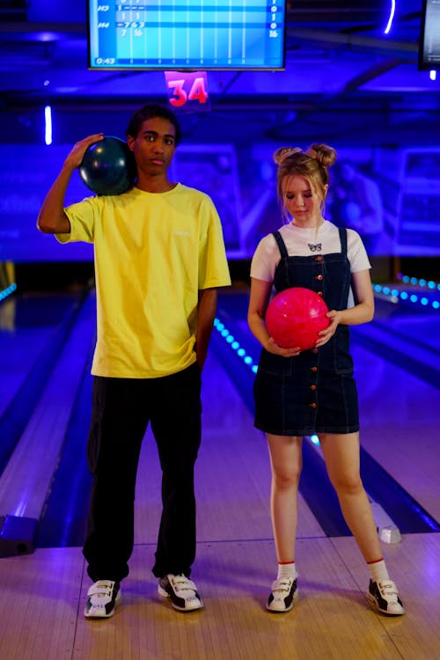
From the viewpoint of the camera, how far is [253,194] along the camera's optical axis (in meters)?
13.2

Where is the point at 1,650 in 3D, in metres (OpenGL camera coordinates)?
(-0.56, -0.82, -2.04)

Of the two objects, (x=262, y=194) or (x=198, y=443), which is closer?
(x=198, y=443)

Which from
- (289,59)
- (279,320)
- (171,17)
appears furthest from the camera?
(289,59)

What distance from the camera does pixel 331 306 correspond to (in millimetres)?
2230

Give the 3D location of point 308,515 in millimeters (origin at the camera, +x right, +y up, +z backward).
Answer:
(339, -709, -3047)

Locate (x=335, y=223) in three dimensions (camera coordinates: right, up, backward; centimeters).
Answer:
(195, 180, -1341)

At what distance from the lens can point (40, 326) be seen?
8625 mm

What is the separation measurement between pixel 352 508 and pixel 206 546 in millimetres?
668

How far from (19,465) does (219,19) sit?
2206 mm

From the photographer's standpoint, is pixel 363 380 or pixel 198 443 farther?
pixel 363 380

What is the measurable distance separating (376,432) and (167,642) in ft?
8.08

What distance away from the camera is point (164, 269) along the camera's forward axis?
2.21 metres

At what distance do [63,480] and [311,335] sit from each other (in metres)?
1.93

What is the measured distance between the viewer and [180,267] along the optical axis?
2.23 m

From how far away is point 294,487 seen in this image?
233cm

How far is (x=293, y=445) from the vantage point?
2.29 m

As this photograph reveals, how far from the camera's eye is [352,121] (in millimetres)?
12727

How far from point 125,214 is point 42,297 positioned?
9801 mm

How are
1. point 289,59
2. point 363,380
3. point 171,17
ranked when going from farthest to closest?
point 289,59, point 363,380, point 171,17

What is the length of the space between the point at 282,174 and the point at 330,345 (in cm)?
49

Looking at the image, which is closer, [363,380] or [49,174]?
[363,380]

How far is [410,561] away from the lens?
257cm
